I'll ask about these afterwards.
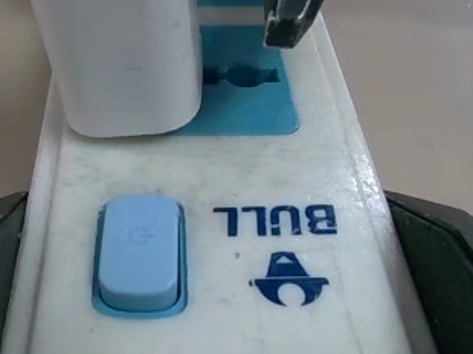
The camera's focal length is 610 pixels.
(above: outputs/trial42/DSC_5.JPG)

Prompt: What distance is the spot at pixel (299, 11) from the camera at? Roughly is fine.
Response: Maybe 0.08 m.

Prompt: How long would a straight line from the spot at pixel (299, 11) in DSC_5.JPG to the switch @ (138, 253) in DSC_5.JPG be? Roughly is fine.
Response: Around 0.04 m, point to point.

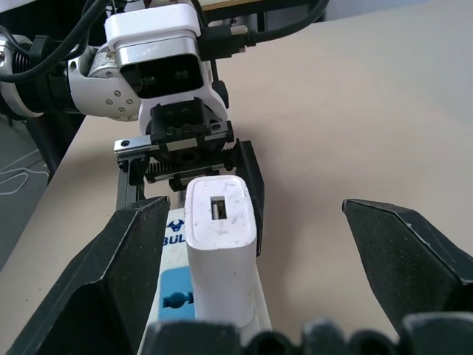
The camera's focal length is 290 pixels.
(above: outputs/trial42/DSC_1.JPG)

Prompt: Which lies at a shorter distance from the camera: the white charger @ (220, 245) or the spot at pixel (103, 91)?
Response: The white charger @ (220, 245), by the look of it.

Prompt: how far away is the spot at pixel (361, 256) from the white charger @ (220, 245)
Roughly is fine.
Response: The distance is about 0.05 m.

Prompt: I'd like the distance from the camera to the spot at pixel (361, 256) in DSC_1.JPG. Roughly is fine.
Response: Estimated at 0.09 m.

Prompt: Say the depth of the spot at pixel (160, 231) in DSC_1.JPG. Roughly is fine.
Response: The camera is 0.10 m from the spot at pixel (160, 231) in DSC_1.JPG.

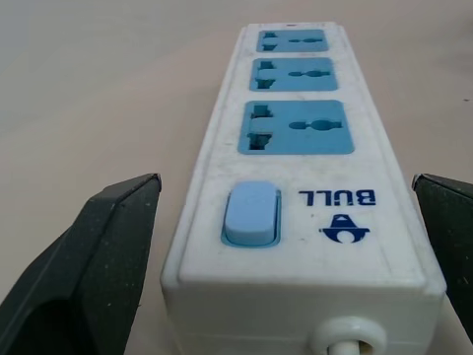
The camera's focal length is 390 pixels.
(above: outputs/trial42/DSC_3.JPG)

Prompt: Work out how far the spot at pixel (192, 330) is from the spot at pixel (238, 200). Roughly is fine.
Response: Just about 0.03 m.

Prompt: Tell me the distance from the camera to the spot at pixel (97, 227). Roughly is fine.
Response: Looks like 0.07 m.

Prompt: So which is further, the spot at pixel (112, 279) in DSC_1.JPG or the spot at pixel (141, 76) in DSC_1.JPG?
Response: It would be the spot at pixel (141, 76) in DSC_1.JPG.

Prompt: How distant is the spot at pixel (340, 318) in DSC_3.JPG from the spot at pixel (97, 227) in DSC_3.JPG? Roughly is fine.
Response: 0.05 m or so.

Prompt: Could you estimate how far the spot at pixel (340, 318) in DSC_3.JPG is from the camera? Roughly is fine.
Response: It's roughly 0.08 m from the lens.

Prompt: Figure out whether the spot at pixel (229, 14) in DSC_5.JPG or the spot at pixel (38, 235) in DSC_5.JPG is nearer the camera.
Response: The spot at pixel (38, 235) in DSC_5.JPG is nearer.

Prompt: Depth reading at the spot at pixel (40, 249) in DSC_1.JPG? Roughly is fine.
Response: Roughly 0.22 m from the viewpoint.

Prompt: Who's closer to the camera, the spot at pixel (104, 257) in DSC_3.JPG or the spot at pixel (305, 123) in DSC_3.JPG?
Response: The spot at pixel (104, 257) in DSC_3.JPG, by the look of it.

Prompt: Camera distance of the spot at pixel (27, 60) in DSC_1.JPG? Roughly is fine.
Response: It's roughly 0.24 m from the lens.

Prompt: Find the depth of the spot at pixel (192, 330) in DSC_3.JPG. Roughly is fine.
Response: Close to 0.09 m.

